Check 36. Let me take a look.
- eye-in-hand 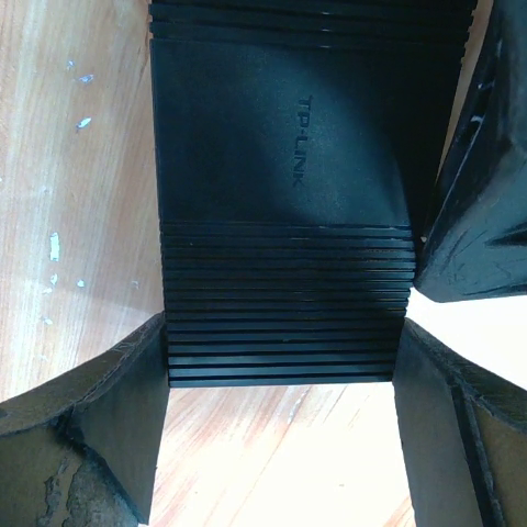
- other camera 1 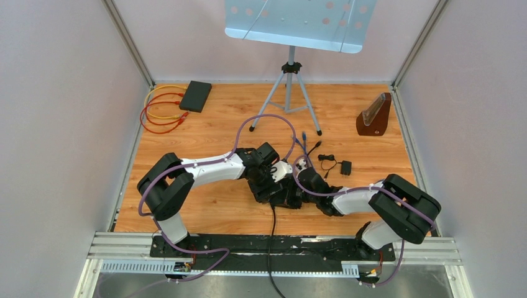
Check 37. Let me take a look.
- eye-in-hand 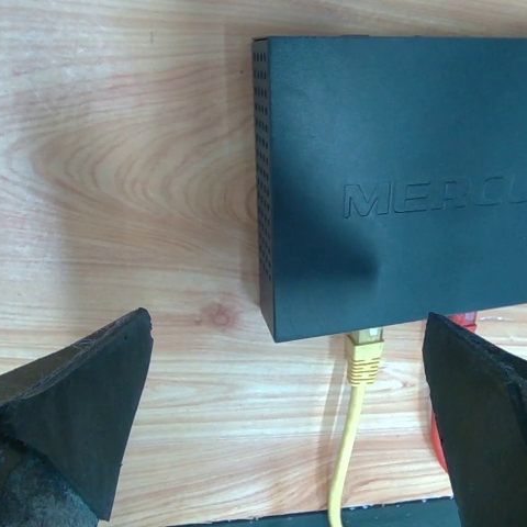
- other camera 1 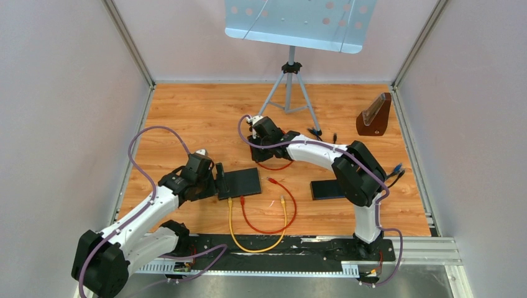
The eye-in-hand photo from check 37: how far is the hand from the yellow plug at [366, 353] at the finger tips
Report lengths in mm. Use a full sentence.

The yellow plug at [366, 353] lies roughly 57 mm from the fingertips.

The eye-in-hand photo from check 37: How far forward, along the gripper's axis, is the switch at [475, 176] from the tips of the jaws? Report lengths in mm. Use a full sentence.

Counting only the direction the gripper points, the switch at [475, 176] is ahead of the jaw tips by 47 mm.

